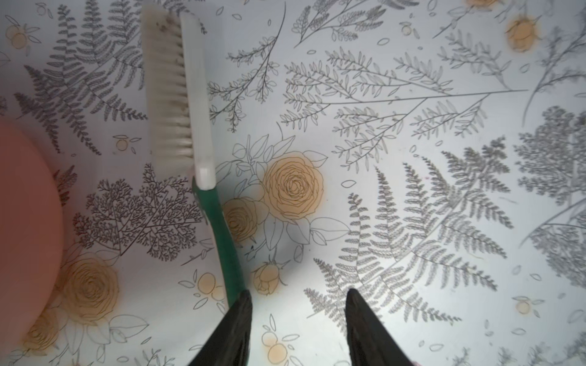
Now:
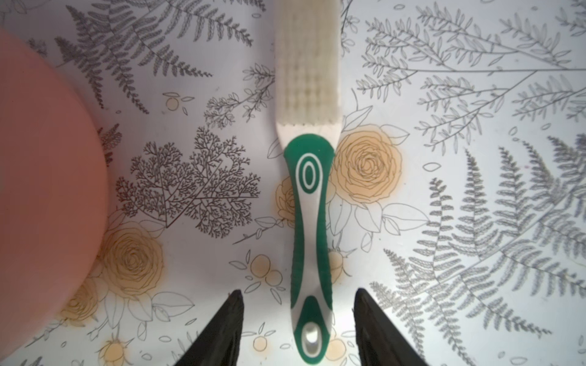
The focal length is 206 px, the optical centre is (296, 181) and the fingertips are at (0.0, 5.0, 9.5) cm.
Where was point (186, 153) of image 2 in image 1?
[136, 187]
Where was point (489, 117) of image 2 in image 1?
[392, 139]
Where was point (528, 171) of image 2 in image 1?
[429, 182]
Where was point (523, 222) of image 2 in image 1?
[428, 225]
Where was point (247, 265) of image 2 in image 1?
[195, 283]
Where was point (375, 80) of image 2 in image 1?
[296, 113]
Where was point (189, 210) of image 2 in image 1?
[140, 238]
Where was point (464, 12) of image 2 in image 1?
[365, 53]
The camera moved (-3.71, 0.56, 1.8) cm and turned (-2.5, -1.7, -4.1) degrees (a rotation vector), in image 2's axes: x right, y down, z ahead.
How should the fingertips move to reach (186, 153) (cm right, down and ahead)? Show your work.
In image 1: (136, 187)
Lens distortion: small
Without the rotation = (136, 187) rotated by (2.5, 1.7, 4.1) degrees = (146, 167)
Disparity in x = 146 - 186 = -40 px
Pixels from centre = 146 - 296 = -150 px
Depth = (focal length * move right - pixels from centre * move ahead) / disparity = (206 * (-3.71) - (-150) * 1.8) / (-40) = (-764.26 - (-270)) / (-40) = -494.26 / (-40) = 12.4 cm
Right of the camera = (x - centre x) * depth / focal length = (186 - 296) * 12.4 / 206 = -6.6 cm
Down from the camera = (y - centre y) * depth / focal length = (153 - 181) * 12.4 / 206 = -1.7 cm
Offset = (right, down, depth) - fingertips = (-6.6, -1.7, 12.4) - (0.0, 5.0, 9.5) = (-6.6, -6.7, 2.9) cm
Between the fingers? no
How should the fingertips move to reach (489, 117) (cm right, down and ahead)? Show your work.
In image 1: (392, 139)
Lens distortion: small
Without the rotation = (392, 139) rotated by (2.5, 1.7, 4.1) degrees = (404, 136)
Disparity in x = 404 - 489 = -85 px
Pixels from centre = 404 - 296 = 108 px
Depth = (focal length * move right - pixels from centre * move ahead) / disparity = (206 * (-3.71) - 108 * 1.8) / (-85) = (-764.26 - 194.4) / (-85) = -958.66 / (-85) = 11.3 cm
Right of the camera ~ 10.6 cm
Down from the camera ~ -3.3 cm
Offset = (right, down, depth) - fingertips = (10.6, -3.3, 11.3) - (0.0, 5.0, 9.5) = (10.6, -8.3, 1.8) cm
Between the fingers? no
